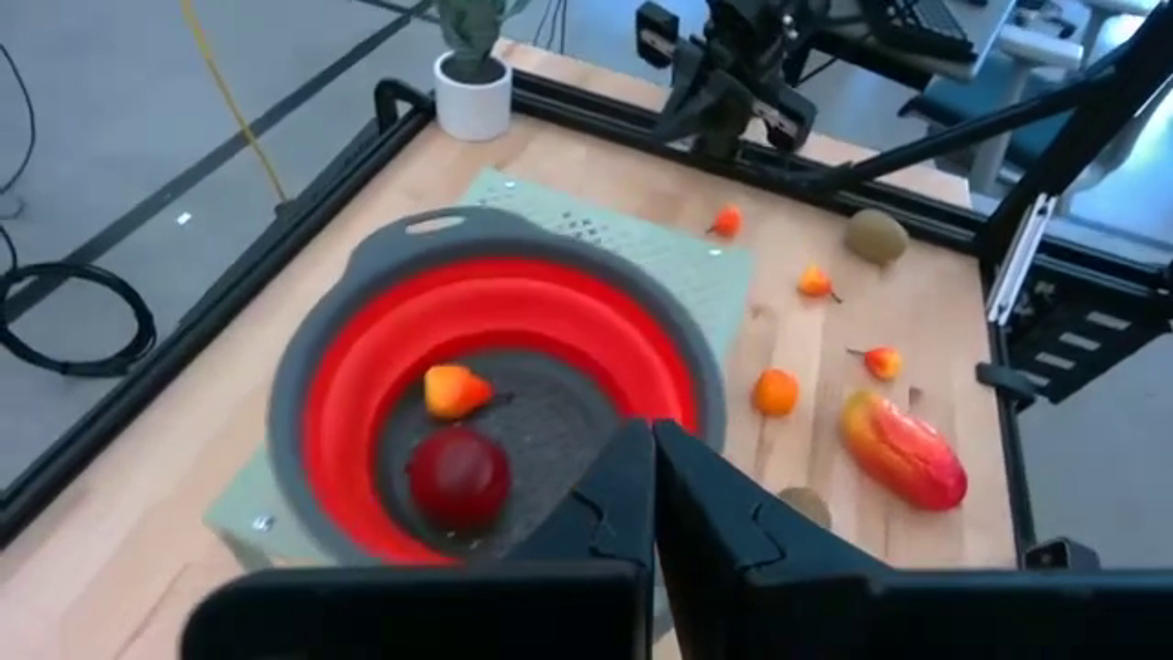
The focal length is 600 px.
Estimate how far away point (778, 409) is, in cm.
55.2
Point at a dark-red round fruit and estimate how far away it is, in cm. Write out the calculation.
Pixel: (459, 466)
Opposite edges: (413, 457), (503, 502)
Size in the image = √((503 - 413)² + (502 - 457)²) = 101 px
Real size ≈ 4.8 cm
Distance from the camera = focal length · real size / size in the image = 600 · 4.8 / 101 = 28.5 cm
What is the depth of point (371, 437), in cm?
30.3
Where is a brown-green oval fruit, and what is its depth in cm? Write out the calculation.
Pixel: (877, 237)
Opposite edges: (851, 220), (902, 254)
Size in the image = √((902 - 851)² + (254 - 220)²) = 61 px
Real size ≈ 7.0 cm
Distance from the camera = focal length · real size / size in the image = 600 · 7.0 / 61 = 68.9 cm
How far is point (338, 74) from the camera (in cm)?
236.0
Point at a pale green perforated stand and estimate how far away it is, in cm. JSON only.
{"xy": [702, 268], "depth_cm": 44.8}
